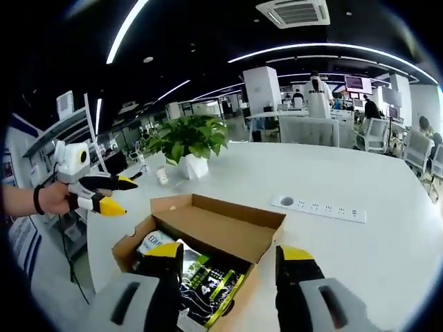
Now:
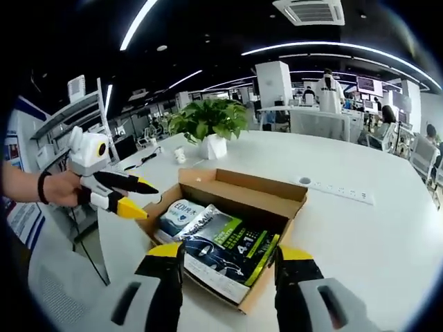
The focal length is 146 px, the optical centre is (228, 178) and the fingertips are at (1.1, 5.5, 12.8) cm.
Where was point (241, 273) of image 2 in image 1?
[202, 314]
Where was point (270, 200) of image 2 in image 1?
[244, 230]
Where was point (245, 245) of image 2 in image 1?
[208, 286]
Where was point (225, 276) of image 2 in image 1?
[187, 316]
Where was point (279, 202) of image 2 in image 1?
[253, 232]
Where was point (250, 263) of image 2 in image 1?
[212, 305]
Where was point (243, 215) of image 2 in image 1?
[212, 251]
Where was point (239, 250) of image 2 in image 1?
[203, 290]
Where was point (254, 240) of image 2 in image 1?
[219, 280]
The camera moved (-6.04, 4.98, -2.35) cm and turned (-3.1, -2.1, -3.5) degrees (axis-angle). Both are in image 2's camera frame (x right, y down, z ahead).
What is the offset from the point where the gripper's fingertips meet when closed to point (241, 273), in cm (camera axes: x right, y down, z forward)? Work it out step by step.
Same point in image 1: (202, 314)
Lens distortion: too large to triangulate
Depth by eye ≈ 16.8 cm
Right of the camera ≈ 1.8 cm
Down from the camera ≈ 13.0 cm
Offset = (right, down, depth) - fingertips = (1.8, 13.0, 16.8) - (1.1, 5.5, 12.8) = (0.7, 7.5, 4.0) cm
Between the fingers? no
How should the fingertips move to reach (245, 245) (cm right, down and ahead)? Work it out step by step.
Same point in image 1: (208, 286)
Lens distortion: too large to triangulate
Depth by eye ≈ 21.4 cm
Right of the camera ≈ 2.7 cm
Down from the camera ≈ 10.8 cm
Offset = (right, down, depth) - fingertips = (2.7, 10.8, 21.4) - (1.1, 5.5, 12.8) = (1.6, 5.3, 8.6) cm
Between the fingers? no
